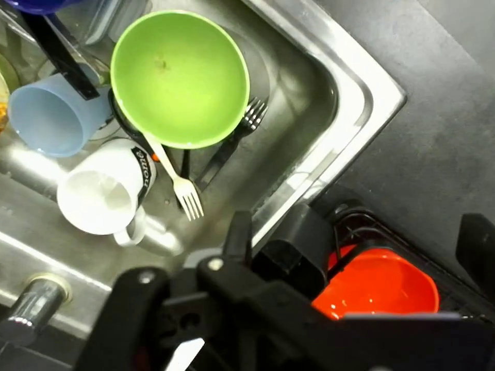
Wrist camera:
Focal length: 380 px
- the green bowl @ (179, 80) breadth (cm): 14.3
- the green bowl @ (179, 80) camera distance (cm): 44.5
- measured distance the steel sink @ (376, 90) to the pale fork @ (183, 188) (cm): 30.8
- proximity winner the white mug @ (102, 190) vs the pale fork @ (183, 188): white mug
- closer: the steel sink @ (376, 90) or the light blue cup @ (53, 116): steel sink
